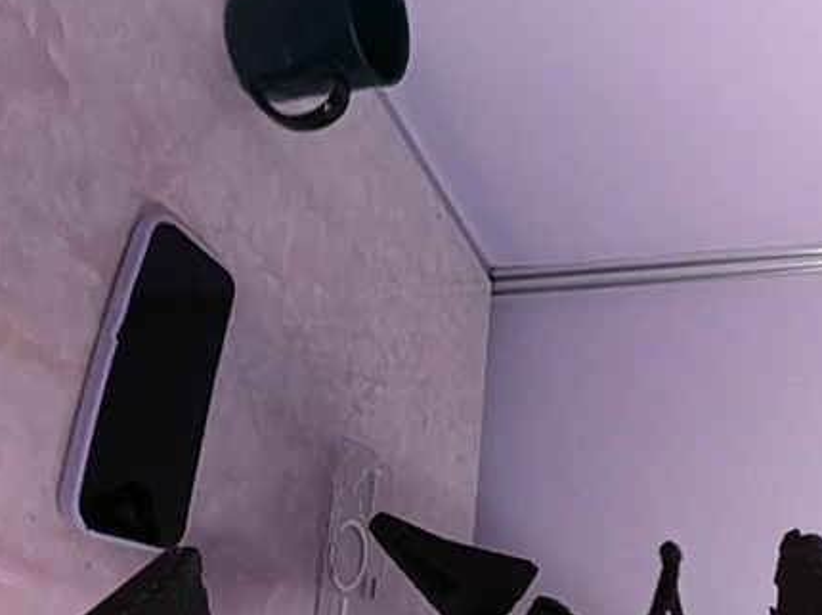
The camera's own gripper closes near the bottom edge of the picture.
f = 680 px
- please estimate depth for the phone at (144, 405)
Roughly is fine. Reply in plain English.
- Judging by eye, the phone at (144, 405) is 27 centimetres from the camera.
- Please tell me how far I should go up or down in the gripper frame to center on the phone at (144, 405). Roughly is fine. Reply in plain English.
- For the arm to point straight at the phone at (144, 405), its up/down shift in gripper coordinates is 9 centimetres down.
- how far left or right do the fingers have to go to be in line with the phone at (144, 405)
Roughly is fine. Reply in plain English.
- The left-right offset of the phone at (144, 405) with respect to the end effector is 15 centimetres to the left.
